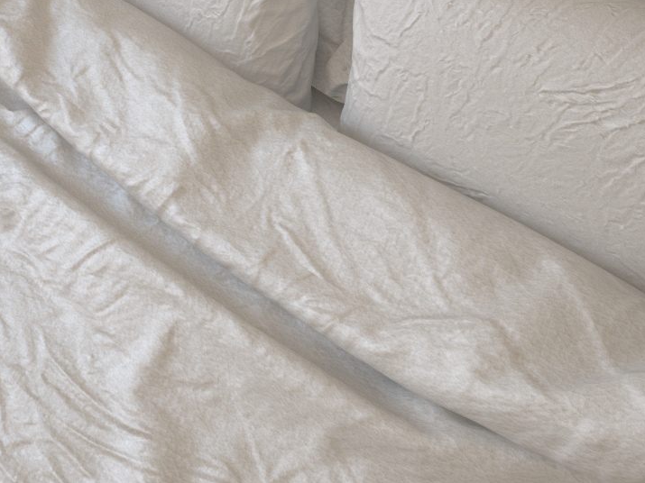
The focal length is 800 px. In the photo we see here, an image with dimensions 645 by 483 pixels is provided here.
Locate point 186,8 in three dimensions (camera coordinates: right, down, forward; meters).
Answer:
(-0.18, -0.30, 1.01)

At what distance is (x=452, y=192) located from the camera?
81cm

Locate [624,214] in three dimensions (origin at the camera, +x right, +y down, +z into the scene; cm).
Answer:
(27, -2, 71)

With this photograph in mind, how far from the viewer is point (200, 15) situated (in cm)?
100

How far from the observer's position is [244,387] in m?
0.79

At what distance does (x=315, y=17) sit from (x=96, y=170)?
34cm

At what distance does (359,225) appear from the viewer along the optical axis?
81 centimetres

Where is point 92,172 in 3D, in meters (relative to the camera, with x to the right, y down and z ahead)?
(-0.30, -0.09, 1.02)

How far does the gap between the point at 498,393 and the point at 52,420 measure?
467 millimetres

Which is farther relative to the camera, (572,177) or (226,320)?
(226,320)

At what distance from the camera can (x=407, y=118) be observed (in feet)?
2.73

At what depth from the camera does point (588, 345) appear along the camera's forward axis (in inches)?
26.5

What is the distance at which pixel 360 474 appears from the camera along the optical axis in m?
0.74

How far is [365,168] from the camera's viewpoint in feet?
2.72

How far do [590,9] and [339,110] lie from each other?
0.42 m

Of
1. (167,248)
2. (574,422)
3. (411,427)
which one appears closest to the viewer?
(574,422)

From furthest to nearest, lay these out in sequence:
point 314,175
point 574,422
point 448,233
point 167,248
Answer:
point 167,248 > point 314,175 > point 448,233 > point 574,422

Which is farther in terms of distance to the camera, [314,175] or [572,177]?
[314,175]

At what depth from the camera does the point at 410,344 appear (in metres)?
0.73

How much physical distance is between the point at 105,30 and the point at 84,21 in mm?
40

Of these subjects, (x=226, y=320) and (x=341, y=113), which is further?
(x=341, y=113)

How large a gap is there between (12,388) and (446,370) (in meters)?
0.48

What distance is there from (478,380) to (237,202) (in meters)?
0.34
